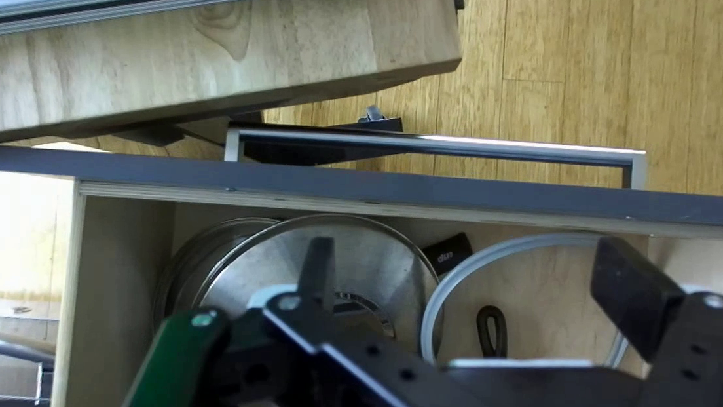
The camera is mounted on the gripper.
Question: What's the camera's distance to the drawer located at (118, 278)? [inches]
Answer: 20.3 inches

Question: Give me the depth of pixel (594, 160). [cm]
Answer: 38.0 centimeters

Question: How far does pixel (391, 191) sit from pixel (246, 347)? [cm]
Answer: 23.2 centimeters

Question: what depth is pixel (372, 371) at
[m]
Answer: 0.086 meters

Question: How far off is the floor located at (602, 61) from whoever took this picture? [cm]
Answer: 102.6 centimeters

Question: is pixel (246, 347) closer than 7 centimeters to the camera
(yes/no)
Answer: No

